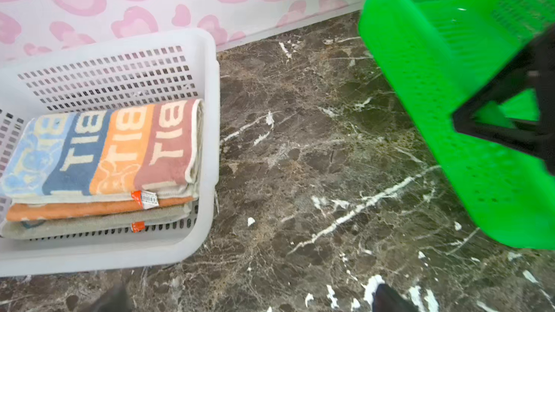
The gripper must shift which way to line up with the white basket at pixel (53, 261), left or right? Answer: Hmm, left.
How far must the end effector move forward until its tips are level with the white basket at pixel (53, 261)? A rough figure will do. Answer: 0.10 m ahead.
